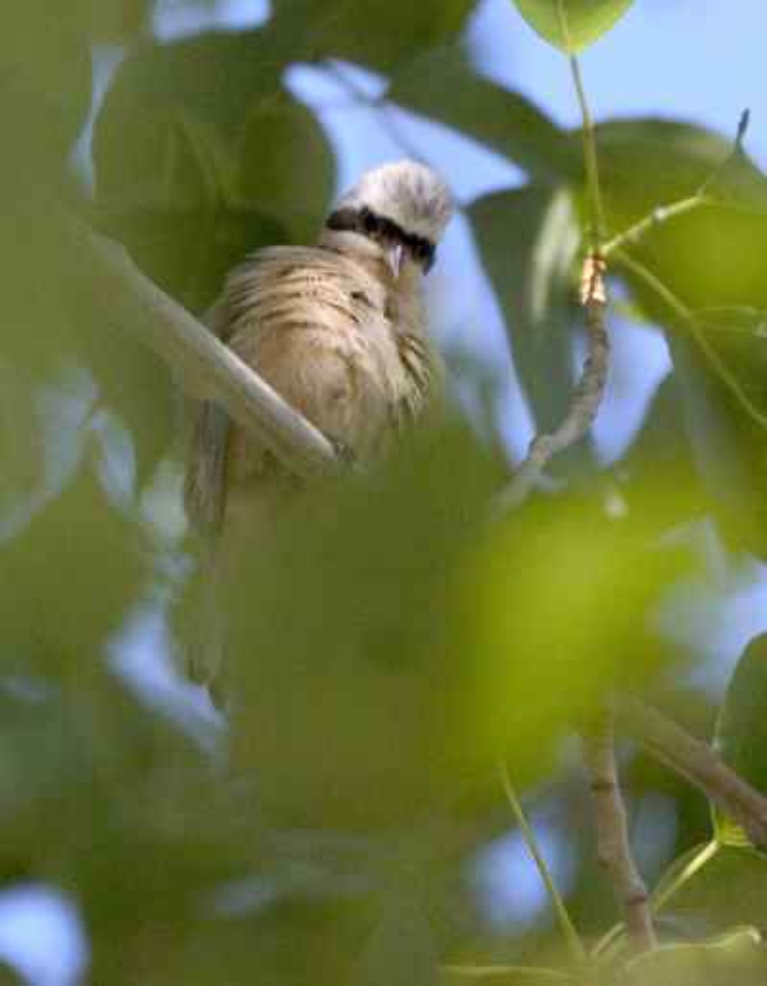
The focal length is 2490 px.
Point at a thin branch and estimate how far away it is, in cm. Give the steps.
Pixel: (200, 355)
Opposite edges: (66, 223), (326, 472)
Span in the image = sqrt((326 - 66)**2 + (472 - 223)**2) = 360 px
Real span ~ 6.5 cm
Distance = focal length * real span / span in the image = 2490 * 6.5 / 360 = 45.0 cm
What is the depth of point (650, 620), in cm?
25.2
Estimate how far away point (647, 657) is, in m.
0.25
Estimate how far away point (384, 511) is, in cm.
26.2
